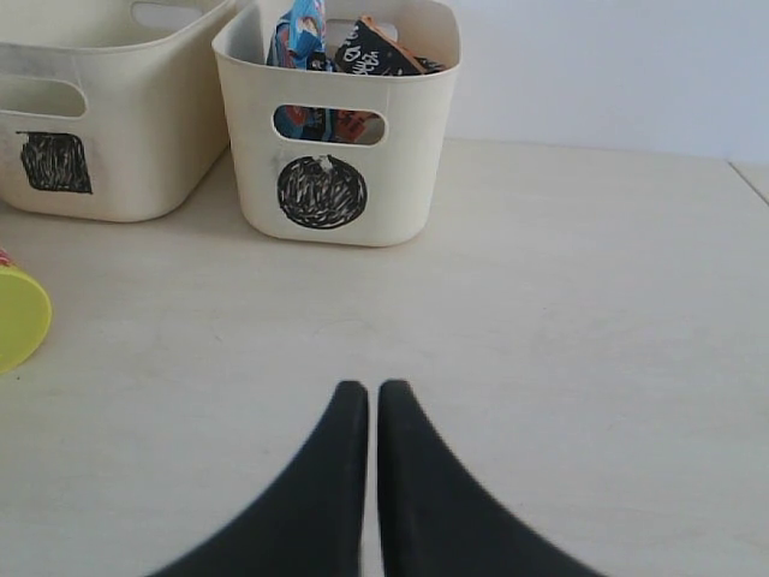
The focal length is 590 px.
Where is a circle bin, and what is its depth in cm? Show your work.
Pixel: (388, 177)
Edges: (228, 123), (446, 123)
Size in the image = 446 - 228 = 218 px
Actual size ~ 15.6 cm
Distance = focal length * actual size / size in the image = 590 * 15.6 / 218 = 42.2 cm
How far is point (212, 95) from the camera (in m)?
0.521
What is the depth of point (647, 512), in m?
0.301
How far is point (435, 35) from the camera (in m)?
0.552
